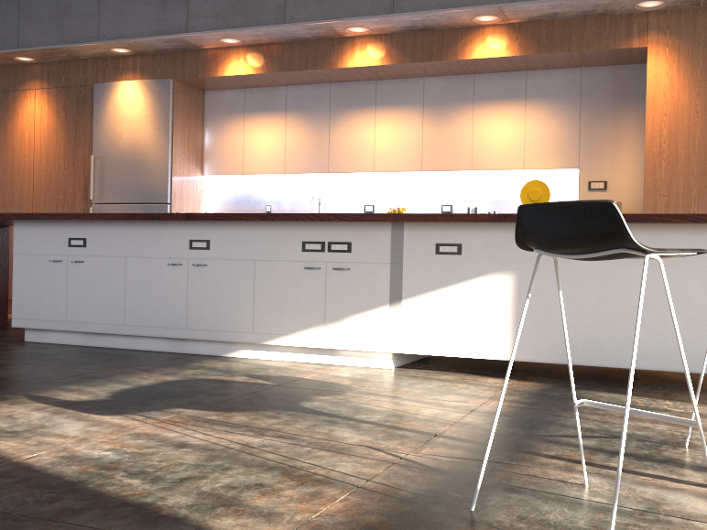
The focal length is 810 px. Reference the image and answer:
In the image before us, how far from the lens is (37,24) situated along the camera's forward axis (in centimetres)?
816

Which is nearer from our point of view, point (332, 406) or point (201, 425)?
point (201, 425)

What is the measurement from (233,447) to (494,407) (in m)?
1.41

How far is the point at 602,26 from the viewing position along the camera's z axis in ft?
21.6

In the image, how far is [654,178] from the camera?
21.0ft

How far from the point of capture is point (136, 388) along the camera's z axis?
4086 millimetres

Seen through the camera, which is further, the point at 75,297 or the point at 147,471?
the point at 75,297

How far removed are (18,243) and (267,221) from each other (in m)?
2.11

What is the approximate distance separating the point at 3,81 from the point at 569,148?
6.10m

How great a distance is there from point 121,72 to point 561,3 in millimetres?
4506

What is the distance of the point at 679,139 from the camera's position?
20.8ft

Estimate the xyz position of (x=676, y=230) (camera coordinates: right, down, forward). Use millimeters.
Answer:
(1758, -189, 4387)

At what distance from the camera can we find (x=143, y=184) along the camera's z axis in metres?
8.19

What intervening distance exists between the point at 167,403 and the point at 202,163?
5.28 m

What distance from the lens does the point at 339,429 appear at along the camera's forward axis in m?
3.19

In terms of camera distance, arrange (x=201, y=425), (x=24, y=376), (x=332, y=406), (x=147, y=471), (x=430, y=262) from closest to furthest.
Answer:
1. (x=147, y=471)
2. (x=201, y=425)
3. (x=332, y=406)
4. (x=24, y=376)
5. (x=430, y=262)

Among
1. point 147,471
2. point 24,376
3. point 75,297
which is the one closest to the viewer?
point 147,471

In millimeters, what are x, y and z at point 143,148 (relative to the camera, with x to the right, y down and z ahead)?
(-2108, -1166, 8184)

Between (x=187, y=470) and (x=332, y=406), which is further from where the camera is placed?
(x=332, y=406)

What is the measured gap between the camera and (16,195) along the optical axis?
888 cm

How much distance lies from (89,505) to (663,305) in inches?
131

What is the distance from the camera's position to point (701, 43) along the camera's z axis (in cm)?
628

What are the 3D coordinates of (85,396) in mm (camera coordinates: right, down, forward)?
(-1253, 618, 3814)
